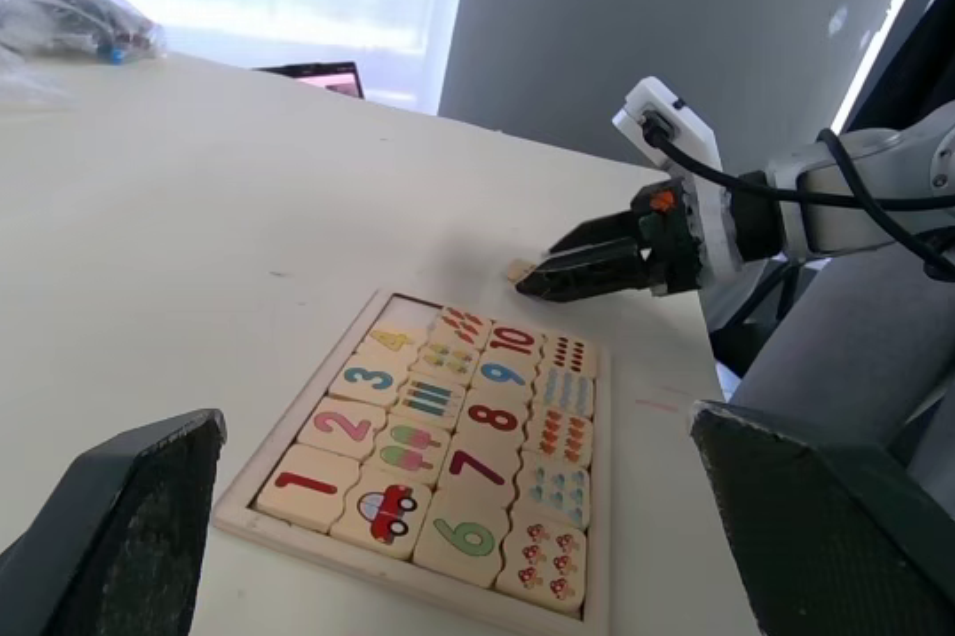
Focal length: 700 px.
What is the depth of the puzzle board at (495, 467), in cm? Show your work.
Actual size: about 13.4 cm
Edges: (293, 401), (610, 505)
Size in pixels = sqrt((610 - 293)^2 + (505 - 401)^2) = 334 px
Depth = focal length * actual size / size in pixels = 700 * 13.4 / 334 = 28.1 cm
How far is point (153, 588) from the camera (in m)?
0.075
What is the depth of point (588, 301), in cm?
43.8
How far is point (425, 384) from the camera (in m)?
0.317
